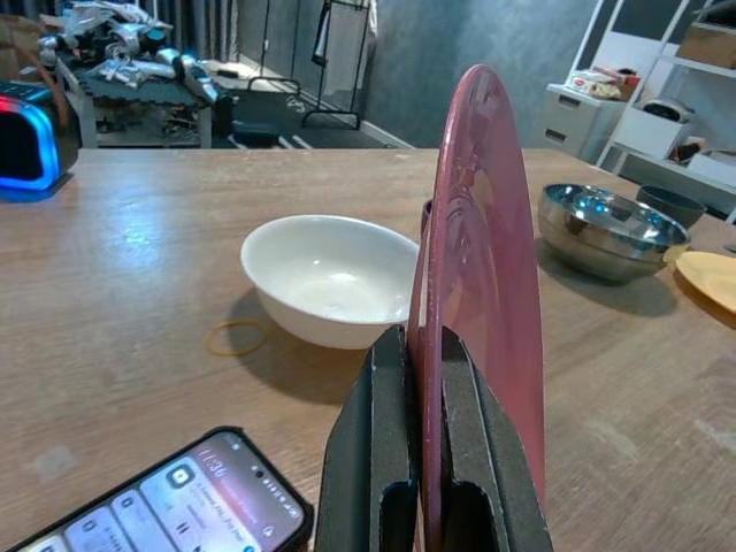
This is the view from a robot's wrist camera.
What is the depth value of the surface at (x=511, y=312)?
The range from the camera to the surface at (x=511, y=312) is 195mm.
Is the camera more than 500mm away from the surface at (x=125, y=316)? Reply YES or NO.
NO
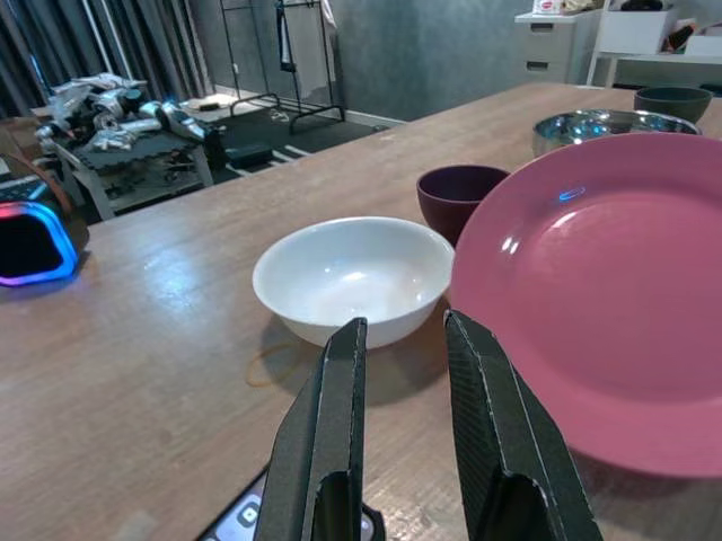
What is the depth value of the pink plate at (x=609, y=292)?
The range from the camera to the pink plate at (x=609, y=292) is 270mm.
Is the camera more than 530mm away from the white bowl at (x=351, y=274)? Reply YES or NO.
NO
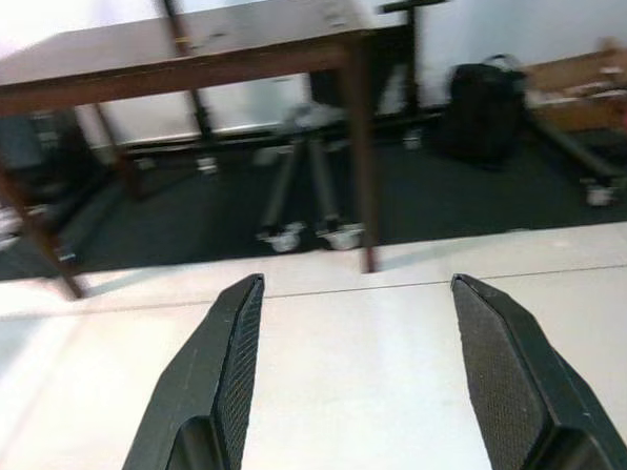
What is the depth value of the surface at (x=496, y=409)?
The range from the camera to the surface at (x=496, y=409) is 84mm.
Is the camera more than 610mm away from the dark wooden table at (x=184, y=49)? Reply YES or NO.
YES
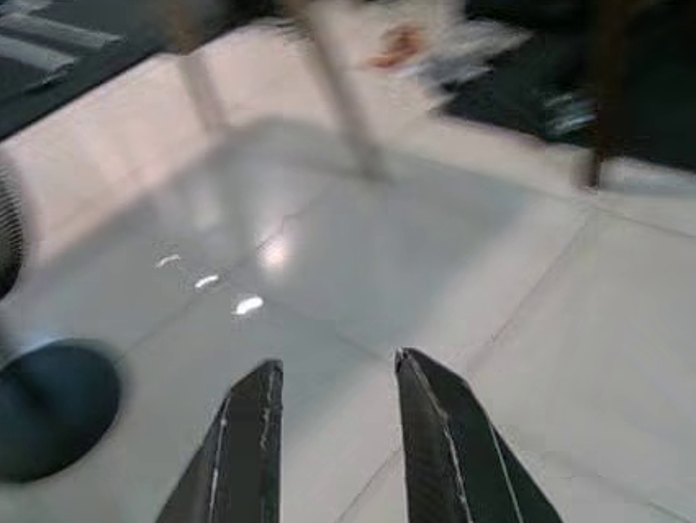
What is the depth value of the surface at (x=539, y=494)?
The range from the camera to the surface at (x=539, y=494) is 79mm.
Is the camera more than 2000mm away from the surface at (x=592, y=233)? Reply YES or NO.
NO
